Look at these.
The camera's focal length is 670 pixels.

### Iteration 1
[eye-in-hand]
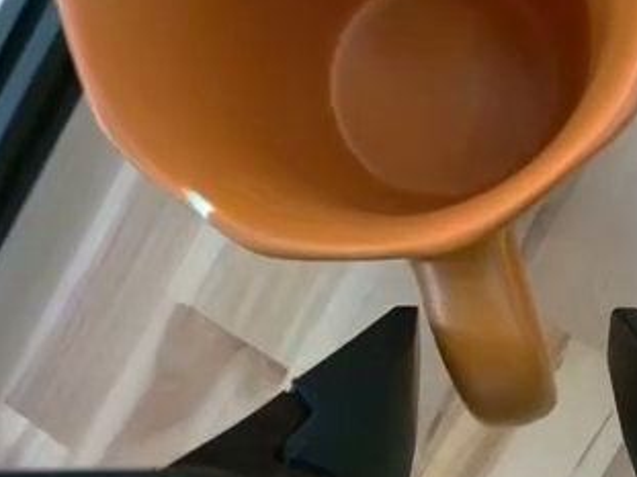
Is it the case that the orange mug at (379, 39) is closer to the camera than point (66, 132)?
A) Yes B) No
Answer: A)
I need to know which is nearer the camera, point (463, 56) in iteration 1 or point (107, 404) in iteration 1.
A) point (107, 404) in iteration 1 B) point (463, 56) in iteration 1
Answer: B)
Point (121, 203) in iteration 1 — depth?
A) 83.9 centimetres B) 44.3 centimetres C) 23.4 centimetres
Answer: C)

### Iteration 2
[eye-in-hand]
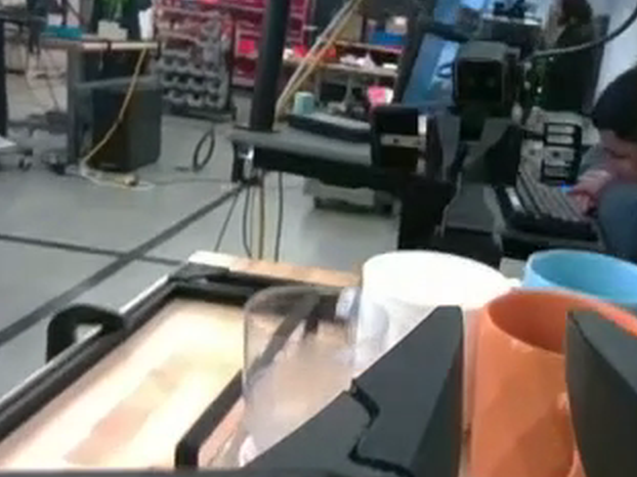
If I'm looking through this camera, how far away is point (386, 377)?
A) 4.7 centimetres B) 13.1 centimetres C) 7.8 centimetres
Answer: C)
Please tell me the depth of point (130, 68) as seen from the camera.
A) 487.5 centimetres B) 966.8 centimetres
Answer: A)
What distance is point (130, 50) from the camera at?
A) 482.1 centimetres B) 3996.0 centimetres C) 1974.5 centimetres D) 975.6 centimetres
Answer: A)
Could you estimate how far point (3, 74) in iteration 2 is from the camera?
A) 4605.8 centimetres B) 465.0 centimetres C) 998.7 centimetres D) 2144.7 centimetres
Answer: B)
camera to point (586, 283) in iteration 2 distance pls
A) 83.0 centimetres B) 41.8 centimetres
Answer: B)
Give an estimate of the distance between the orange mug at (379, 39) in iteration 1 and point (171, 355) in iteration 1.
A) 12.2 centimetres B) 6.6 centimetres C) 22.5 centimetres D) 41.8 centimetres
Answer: A)
